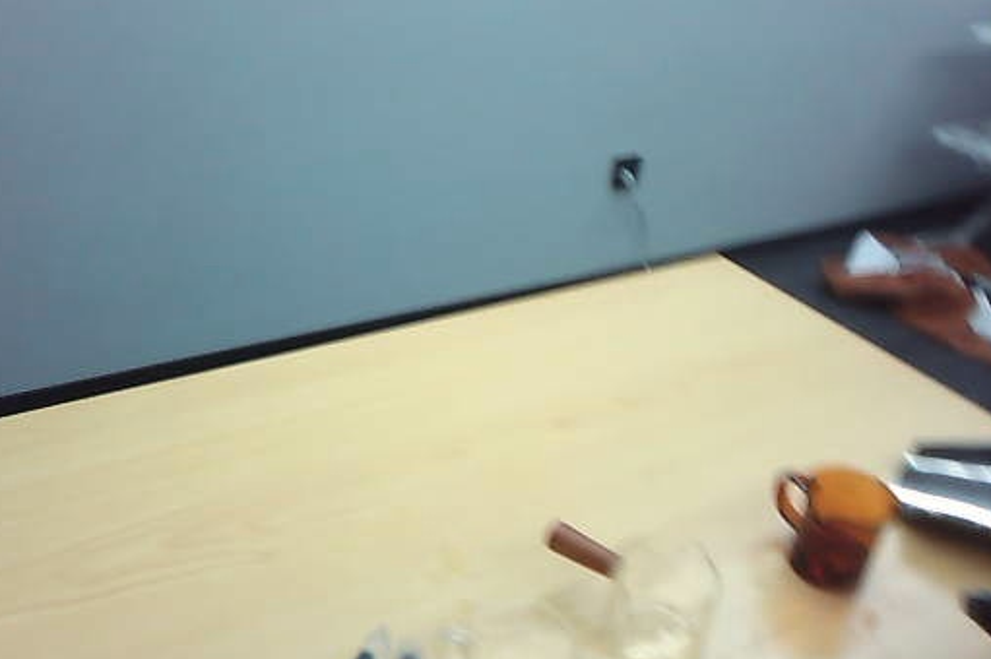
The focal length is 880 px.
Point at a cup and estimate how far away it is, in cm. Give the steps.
Location: (836, 508)
Edges: (836, 468), (836, 586)
Size in the image = 586 - 468 = 118 px
Actual size: about 7.6 cm
Distance from the camera = focal length * actual size / size in the image = 880 * 7.6 / 118 = 56.7 cm
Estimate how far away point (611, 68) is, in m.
2.234
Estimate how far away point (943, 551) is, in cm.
61.4
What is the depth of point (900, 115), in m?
2.795
